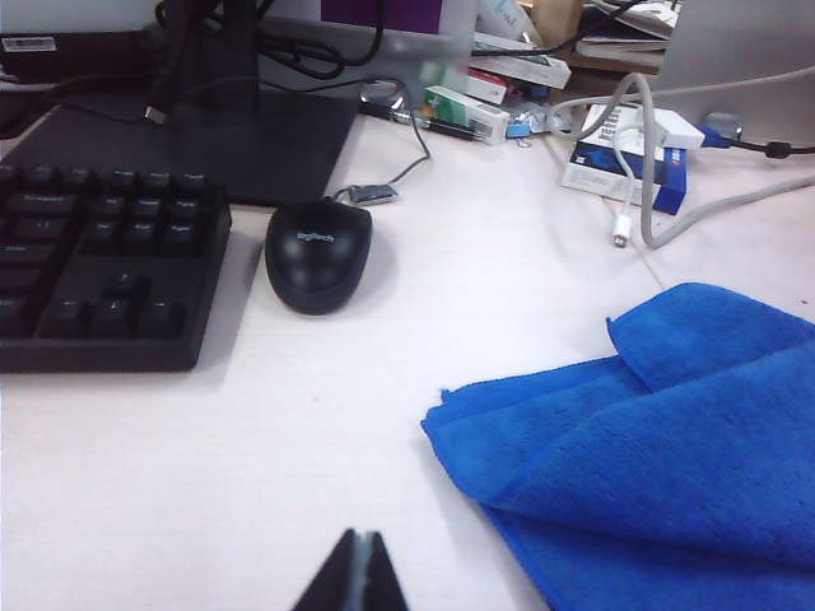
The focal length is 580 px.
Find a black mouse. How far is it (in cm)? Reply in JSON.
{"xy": [318, 242], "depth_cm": 32.4}
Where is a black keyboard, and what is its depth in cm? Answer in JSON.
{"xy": [111, 257], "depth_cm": 29.9}
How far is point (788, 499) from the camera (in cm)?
21.5
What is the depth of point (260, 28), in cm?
52.4
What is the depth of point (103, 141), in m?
0.444
